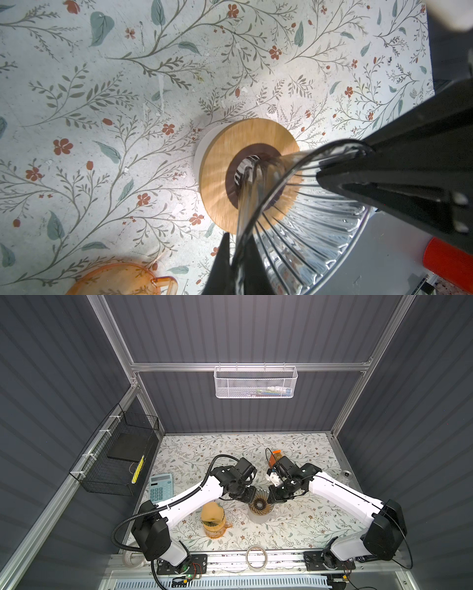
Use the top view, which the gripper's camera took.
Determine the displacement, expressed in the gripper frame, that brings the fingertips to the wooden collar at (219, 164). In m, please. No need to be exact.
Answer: 0.01 m to the left, 0.02 m up and 0.05 m forward
